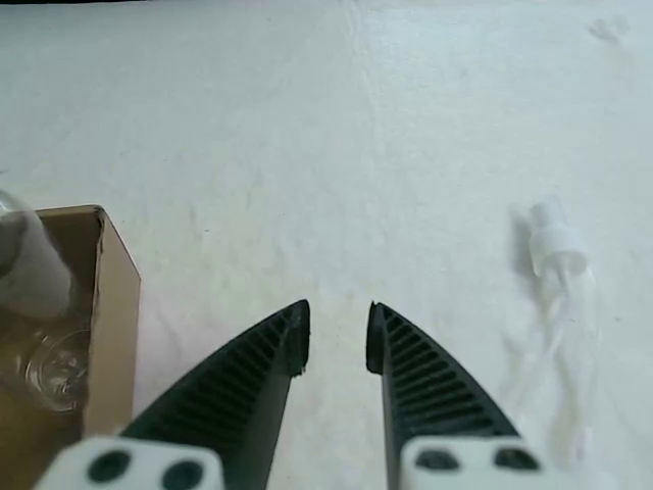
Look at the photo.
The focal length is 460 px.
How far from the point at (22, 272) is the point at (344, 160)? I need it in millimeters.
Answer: 179mm
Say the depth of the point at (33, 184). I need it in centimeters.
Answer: 24.5cm
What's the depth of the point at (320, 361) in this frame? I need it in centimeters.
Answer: 19.9cm
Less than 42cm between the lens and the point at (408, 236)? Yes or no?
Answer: yes
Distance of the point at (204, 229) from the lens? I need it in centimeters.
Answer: 23.5cm
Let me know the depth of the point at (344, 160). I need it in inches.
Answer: 10.5in
